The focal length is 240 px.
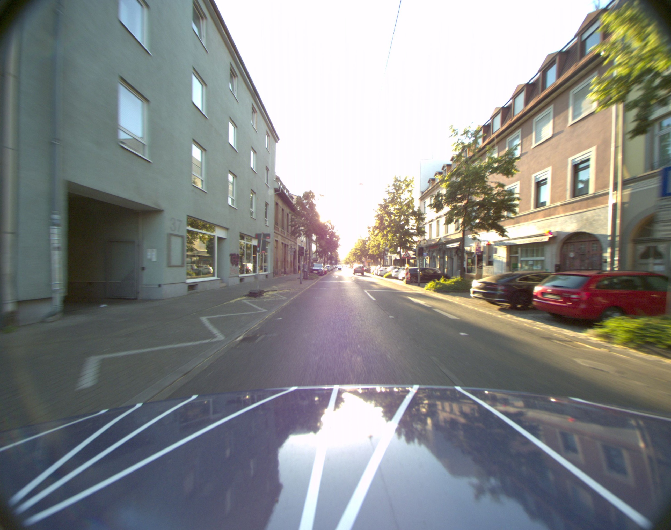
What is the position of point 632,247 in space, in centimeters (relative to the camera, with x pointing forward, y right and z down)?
(1031, 1295, -89)

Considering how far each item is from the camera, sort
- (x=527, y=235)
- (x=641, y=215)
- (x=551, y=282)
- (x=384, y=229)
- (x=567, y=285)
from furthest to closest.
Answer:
(x=384, y=229)
(x=527, y=235)
(x=641, y=215)
(x=551, y=282)
(x=567, y=285)

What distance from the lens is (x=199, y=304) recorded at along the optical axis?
876 centimetres

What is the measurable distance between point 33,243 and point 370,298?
1043 centimetres

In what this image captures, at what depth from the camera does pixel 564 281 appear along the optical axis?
6930 millimetres

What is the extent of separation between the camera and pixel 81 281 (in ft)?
27.4

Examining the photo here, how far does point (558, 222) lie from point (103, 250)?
21710 mm

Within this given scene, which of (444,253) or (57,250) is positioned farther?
(444,253)

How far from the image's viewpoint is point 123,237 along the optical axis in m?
8.30

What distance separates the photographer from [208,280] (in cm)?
1152

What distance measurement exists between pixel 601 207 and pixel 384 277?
65.3 ft

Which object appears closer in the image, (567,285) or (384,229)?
(567,285)

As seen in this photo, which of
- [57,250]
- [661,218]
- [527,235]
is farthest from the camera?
[527,235]

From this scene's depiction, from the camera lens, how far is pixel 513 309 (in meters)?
8.66

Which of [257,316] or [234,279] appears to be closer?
[257,316]

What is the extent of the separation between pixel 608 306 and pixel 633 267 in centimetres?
759

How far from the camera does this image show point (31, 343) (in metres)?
4.42

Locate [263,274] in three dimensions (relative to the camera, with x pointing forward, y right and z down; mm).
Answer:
(19579, -6097, 560)

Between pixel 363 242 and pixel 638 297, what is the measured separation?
5816 centimetres

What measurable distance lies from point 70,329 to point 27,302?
89cm

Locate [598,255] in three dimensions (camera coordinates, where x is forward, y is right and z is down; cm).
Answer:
(1171, 1299, -62)

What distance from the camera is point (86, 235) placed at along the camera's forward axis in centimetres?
837

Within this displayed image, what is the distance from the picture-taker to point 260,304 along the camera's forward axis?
960 centimetres
